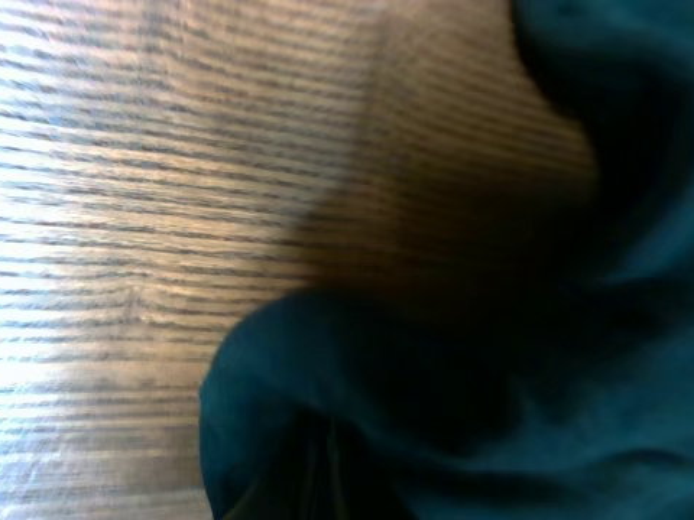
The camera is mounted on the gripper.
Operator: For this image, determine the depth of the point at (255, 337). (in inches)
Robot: 3.5 inches
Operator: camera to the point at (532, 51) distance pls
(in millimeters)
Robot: 93 millimeters
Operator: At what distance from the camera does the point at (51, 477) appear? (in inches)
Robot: 3.3 inches
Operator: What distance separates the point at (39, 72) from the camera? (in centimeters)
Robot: 6.6 centimeters
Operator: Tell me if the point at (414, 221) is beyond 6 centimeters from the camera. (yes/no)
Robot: yes
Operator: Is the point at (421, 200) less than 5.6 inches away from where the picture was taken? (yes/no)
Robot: yes
